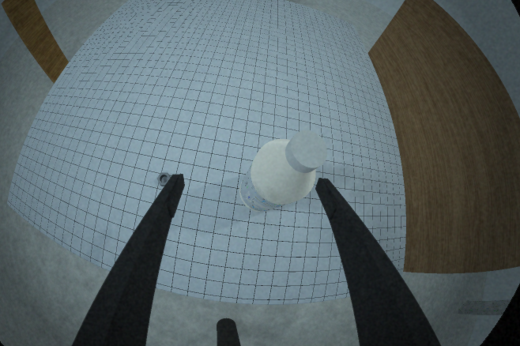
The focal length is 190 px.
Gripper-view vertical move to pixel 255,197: down
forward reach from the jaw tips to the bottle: 34 mm
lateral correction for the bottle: right
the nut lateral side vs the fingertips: left
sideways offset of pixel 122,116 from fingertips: 231 mm to the left
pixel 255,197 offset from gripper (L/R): 9 mm to the right
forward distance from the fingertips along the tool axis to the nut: 128 mm
